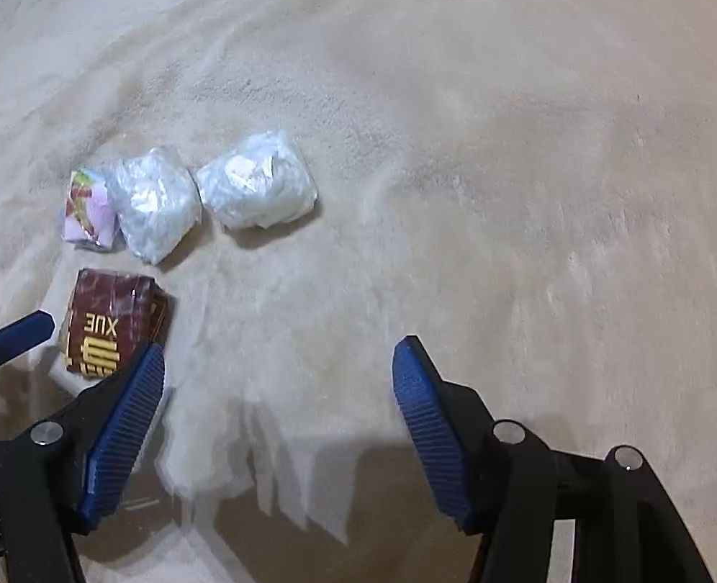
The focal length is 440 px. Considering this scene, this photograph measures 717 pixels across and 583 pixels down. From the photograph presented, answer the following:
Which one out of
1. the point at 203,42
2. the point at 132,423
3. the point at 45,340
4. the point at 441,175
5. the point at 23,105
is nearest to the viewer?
the point at 132,423

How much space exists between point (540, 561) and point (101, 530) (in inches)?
9.42

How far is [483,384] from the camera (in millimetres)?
175

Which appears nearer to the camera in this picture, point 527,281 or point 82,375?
point 527,281

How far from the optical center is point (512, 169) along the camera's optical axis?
0.647ft

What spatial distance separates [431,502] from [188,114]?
25.2 centimetres

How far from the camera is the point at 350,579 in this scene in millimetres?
167

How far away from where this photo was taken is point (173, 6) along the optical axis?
281mm

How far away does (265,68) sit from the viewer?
0.759 feet

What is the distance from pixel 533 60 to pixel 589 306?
13.7 centimetres

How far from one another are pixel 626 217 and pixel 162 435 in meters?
0.245

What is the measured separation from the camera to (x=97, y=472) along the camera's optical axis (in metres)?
0.066

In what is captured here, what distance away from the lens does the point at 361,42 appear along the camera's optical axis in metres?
0.231

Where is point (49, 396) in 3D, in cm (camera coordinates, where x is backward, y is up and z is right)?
(-21.3, -7.0, -18.0)

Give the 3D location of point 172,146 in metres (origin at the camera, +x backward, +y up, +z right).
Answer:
(-0.244, 0.088, -0.113)

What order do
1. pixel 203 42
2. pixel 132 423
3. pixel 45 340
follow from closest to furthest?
pixel 132 423 < pixel 45 340 < pixel 203 42

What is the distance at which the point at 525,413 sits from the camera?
0.168 metres

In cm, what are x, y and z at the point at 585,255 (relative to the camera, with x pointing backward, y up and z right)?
(-18.2, 1.3, 10.4)

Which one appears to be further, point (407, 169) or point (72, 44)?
point (72, 44)

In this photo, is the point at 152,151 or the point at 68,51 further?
the point at 68,51

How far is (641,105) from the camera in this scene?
0.628ft

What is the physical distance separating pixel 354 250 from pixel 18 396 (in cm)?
23.0

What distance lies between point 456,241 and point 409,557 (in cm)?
13.9
